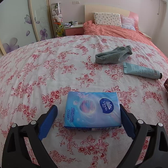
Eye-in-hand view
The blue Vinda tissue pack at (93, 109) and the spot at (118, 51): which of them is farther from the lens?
the spot at (118, 51)
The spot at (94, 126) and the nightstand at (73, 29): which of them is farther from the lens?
the nightstand at (73, 29)
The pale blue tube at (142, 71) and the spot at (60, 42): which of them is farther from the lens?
the spot at (60, 42)
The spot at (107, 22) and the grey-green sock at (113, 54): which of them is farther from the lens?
the spot at (107, 22)
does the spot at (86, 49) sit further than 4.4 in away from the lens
yes
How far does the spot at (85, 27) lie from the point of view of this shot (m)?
1.281 m
